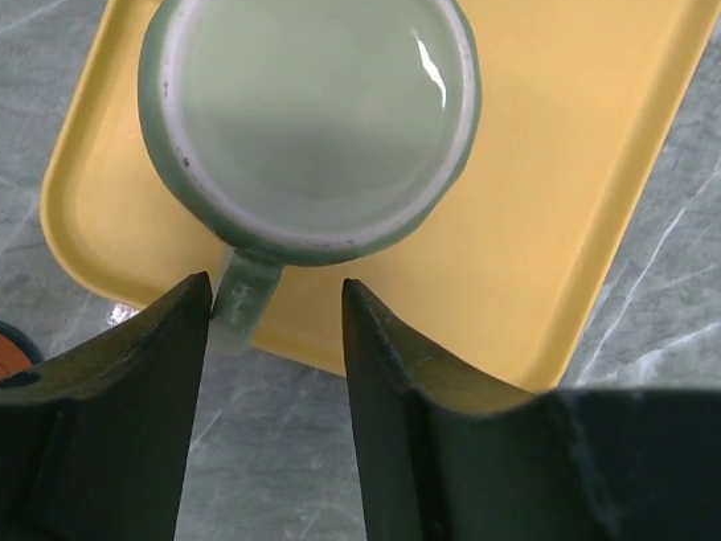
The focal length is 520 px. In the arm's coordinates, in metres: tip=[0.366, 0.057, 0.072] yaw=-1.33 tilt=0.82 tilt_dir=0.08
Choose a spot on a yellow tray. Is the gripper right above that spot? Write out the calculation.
Yellow tray: at (593, 19)
Where the gripper would land: (258, 260)
Gap right in the picture ≈ 0.139 m
Gap up in the picture ≈ 0.100 m
Picture right, in the arm's axes = (cos(yaw), sin(yaw)) = (cos(-1.33), sin(-1.33)) = (0.238, -0.971)
Picture up, in the arm's axes = (-sin(yaw), cos(yaw)) = (0.971, 0.238)
Move = gap right * picture right + gap up * picture up = 0.139 * (0.238, -0.971) + 0.100 * (0.971, 0.238) = (0.130, -0.111) m
Goal = tip + move = (0.366, 0.057) + (0.130, -0.111) = (0.496, -0.054) m
Distance to move = sqrt(0.130^2 + (-0.111)^2) = 0.171 m
Lined up (within 0.02 m)? 0.171 >= 0.02, so no
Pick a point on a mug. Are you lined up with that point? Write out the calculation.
Mug: at (311, 74)
Where the gripper would land: (258, 260)
Gap right in the picture ≈ 0.003 m
Gap up in the picture ≈ 0.052 m
Picture right, in the arm's axes = (cos(yaw), sin(yaw)) = (cos(-1.33), sin(-1.33)) = (0.238, -0.971)
Picture up, in the arm's axes = (-sin(yaw), cos(yaw)) = (0.971, 0.238)
Move = gap right * picture right + gap up * picture up = 0.003 * (0.238, -0.971) + 0.052 * (0.971, 0.238) = (0.051, 0.009) m
Goal = tip + move = (0.366, 0.057) + (0.051, 0.009) = (0.417, 0.066) m
Distance to move = sqrt(0.051^2 + 0.009^2) = 0.052 m
Lined up (within 0.02 m)? 0.052 >= 0.02, so no
